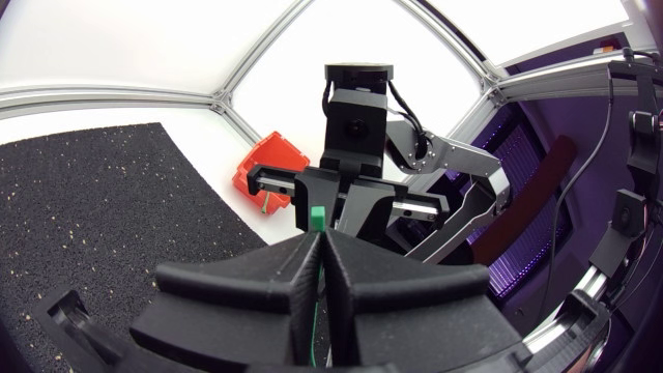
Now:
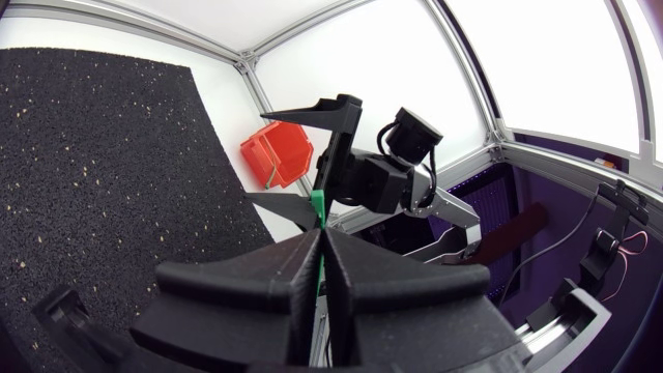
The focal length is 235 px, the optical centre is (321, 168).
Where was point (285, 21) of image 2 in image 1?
[241, 49]
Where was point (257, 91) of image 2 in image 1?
[240, 125]
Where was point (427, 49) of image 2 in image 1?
[386, 22]
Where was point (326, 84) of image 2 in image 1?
[302, 94]
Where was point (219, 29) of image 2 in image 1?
[180, 79]
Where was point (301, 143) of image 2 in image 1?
[295, 159]
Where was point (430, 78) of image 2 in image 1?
[400, 48]
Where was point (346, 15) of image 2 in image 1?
[297, 21]
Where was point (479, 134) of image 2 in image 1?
[473, 84]
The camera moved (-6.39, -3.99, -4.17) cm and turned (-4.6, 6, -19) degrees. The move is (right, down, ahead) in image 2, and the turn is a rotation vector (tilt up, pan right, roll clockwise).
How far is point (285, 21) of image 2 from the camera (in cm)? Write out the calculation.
In image 1: (241, 49)
Lens distortion: too large to triangulate
Depth by eye ≈ 69.5 cm
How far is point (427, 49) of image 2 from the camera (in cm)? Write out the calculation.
In image 1: (386, 22)
Lens distortion: too large to triangulate
Depth by eye ≈ 71.3 cm
